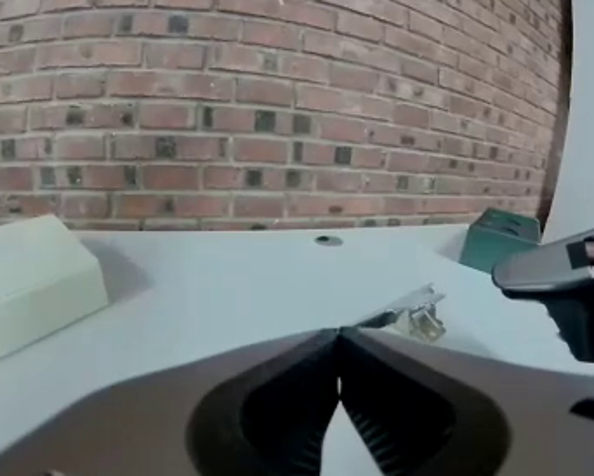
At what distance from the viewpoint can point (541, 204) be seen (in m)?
0.85

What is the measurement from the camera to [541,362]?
0.21 metres

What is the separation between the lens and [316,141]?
547 millimetres

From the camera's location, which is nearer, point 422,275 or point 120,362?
point 120,362

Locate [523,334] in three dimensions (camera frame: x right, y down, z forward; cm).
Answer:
(28.6, 13.6, 26.0)

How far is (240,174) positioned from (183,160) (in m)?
0.12

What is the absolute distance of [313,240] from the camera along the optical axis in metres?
0.54

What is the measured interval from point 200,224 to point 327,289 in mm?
325

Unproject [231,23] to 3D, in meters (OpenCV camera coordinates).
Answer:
(-0.141, -0.411, 0.411)

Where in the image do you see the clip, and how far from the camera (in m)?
[414, 313], 0.288 m

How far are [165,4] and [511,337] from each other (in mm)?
785

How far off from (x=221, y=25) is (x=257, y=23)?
0.238 feet

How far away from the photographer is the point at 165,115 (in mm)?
457

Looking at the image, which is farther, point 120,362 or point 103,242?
point 103,242

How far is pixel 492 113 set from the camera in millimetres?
622

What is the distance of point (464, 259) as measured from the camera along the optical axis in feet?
1.47

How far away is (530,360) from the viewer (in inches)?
8.66

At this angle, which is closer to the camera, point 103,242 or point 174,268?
point 174,268
